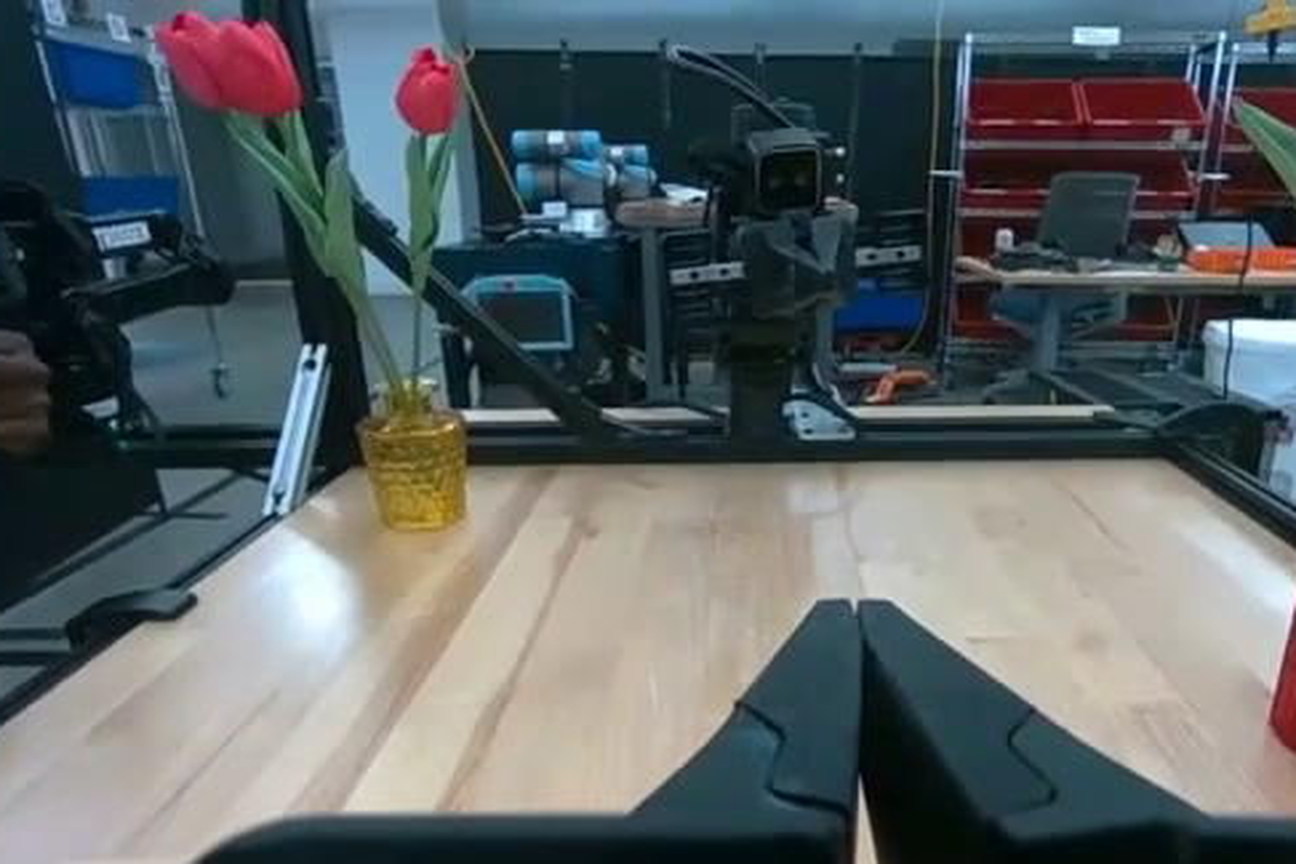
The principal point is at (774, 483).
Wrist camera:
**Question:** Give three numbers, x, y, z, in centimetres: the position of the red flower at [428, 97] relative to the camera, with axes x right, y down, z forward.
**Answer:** (-19.0, -21.0, 46.4)

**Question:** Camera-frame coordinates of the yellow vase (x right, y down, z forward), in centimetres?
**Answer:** (-26.1, -3.3, 60.7)

